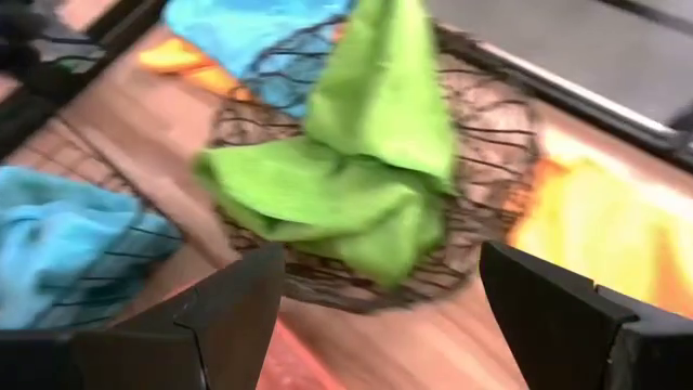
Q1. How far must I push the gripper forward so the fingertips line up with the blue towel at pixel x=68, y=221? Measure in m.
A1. 0.193 m forward.

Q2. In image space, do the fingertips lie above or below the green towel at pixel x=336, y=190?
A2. In the 2D image, the fingertips are below the green towel at pixel x=336, y=190.

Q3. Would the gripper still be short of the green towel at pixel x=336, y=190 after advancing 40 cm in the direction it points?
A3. no

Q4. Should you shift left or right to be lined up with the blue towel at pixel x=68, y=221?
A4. Left, no doubt.

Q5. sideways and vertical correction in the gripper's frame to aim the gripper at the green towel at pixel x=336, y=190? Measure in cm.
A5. The gripper should go 2.6 cm to the left and 5.3 cm down.

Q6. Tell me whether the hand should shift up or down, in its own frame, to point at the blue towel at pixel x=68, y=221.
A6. For pointing at the blue towel at pixel x=68, y=221, the required vertical shift in the tool frame is down.

